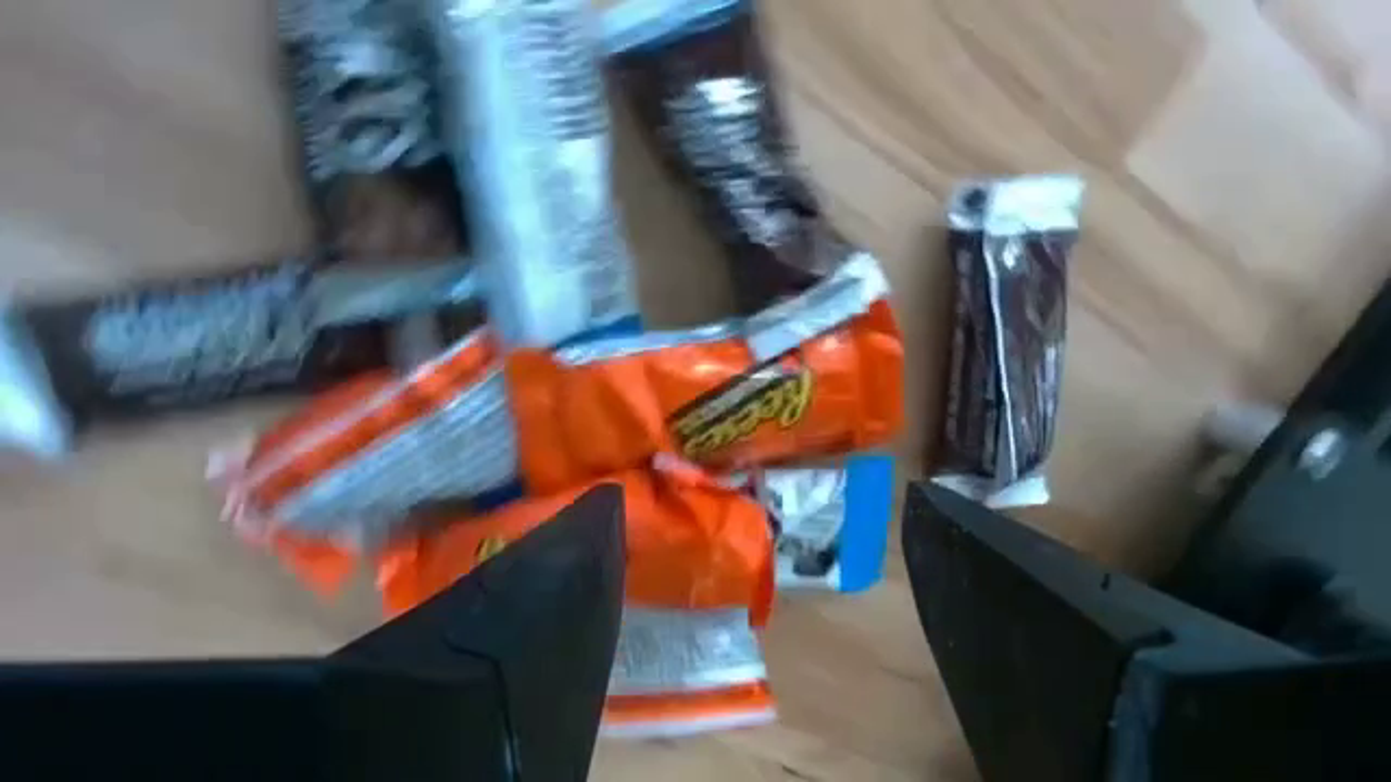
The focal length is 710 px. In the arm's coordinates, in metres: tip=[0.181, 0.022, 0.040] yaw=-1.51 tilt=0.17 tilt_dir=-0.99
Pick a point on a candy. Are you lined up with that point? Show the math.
Candy: pixel (653, 435)
Going straight down, the gripper lands at: (735, 433)
Error right in the picture ≈ -0.018 m
Error up in the picture ≈ 0.002 m
Picture right, in the arm's axes = (cos(yaw), sin(yaw)) = (cos(-1.51), sin(-1.51)) = (0.061, -0.998)
Picture up, in the arm's axes = (-sin(yaw), cos(yaw)) = (0.998, 0.061)
Move = error right · picture right + error up · picture up = -0.018 · (0.061, -0.998) + 0.002 · (0.998, 0.061) = (0.001, 0.018) m
New position = tip + move = (0.181, 0.022) + (0.001, 0.018) = (0.182, 0.040) m
Length of the move = √(0.001² + 0.018²) = 0.018 m
Lined up (within 0.02 m)? 0.018 < 0.02, so yes
